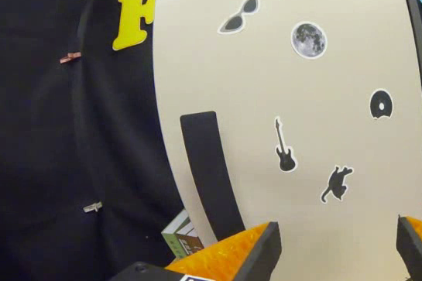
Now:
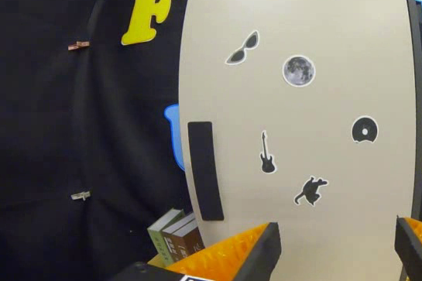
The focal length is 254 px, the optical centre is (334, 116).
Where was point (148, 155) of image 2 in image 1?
[155, 158]
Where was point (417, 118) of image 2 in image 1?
out of view
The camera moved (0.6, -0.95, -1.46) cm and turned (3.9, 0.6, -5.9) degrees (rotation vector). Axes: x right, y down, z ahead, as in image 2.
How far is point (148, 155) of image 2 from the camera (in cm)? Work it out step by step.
Match in image 1: (155, 158)
Lens distortion: too large to triangulate
Depth by eye ≈ 76.7 cm
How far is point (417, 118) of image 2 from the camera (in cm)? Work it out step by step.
Match in image 1: out of view, so can't triangulate
Depth by eye ≈ 39.3 cm
